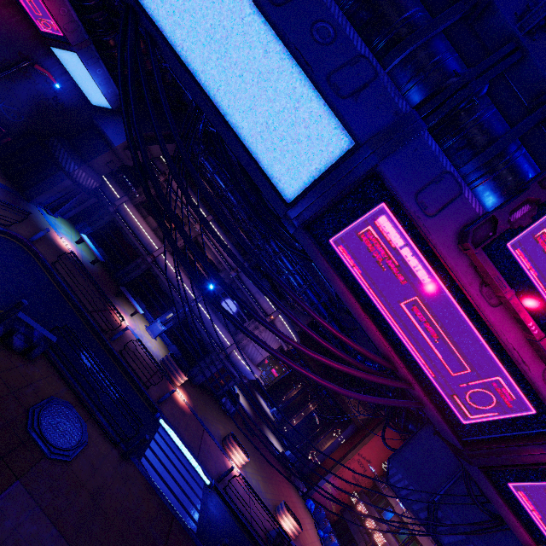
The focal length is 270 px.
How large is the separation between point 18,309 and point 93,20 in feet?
48.9

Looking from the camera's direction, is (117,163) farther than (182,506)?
Yes

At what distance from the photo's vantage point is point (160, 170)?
22922 millimetres

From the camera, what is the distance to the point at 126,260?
22.9 m

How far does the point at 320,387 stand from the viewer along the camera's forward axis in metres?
35.8

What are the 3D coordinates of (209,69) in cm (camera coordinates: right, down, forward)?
(-101, -322, 432)

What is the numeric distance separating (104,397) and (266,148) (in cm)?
1277

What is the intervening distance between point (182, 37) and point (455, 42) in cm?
456

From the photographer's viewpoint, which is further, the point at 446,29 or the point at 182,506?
the point at 182,506

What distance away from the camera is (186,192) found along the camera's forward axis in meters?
4.70

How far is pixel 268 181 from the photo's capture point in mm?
4438

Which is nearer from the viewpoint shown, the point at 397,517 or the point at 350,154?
the point at 350,154

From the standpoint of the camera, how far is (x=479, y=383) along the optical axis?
4.15 m

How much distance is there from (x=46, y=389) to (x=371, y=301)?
35.8 feet

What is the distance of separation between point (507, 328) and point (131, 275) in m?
23.8

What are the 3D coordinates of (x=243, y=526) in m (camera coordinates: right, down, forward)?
(-1.60, 13.80, 14.84)

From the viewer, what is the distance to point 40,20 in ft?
42.6

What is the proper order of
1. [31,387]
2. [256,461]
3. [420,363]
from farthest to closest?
1. [256,461]
2. [31,387]
3. [420,363]

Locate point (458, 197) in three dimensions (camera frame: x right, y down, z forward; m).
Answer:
(2.58, -1.05, 3.79)

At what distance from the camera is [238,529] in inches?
564

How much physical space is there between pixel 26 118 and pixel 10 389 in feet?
57.1

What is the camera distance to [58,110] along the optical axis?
17734 mm

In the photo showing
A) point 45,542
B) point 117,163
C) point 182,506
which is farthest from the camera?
point 117,163
